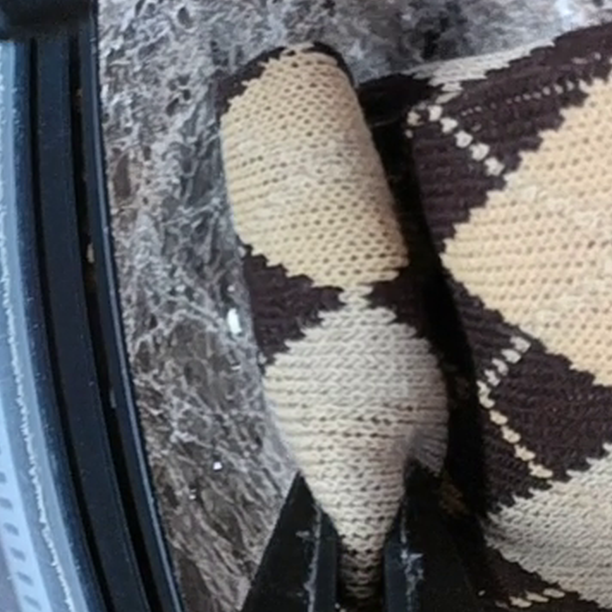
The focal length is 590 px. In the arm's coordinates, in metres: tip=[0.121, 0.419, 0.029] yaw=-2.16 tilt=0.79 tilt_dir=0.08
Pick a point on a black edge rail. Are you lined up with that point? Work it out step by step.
Black edge rail: pixel (59, 83)
Going straight down, the gripper lands at: (423, 466)
Gap right in the picture ≈ -0.128 m
Gap up in the picture ≈ 0.095 m
Picture right, in the arm's axes = (cos(yaw), sin(yaw)) = (cos(-2.16), sin(-2.16)) = (-0.556, -0.831)
Picture up, in the arm's axes = (-sin(yaw), cos(yaw)) = (0.831, -0.556)
Move = gap right × picture right + gap up × picture up = -0.128 × (-0.556, -0.831) + 0.095 × (0.831, -0.556) = (0.150, 0.054) m
New position = tip + move = (0.121, 0.419) + (0.150, 0.054) = (0.271, 0.473) m
Distance to move = √(0.150² + 0.054²) = 0.159 m
Lined up (within 0.02 m)? 0.159 ≥ 0.02, so no
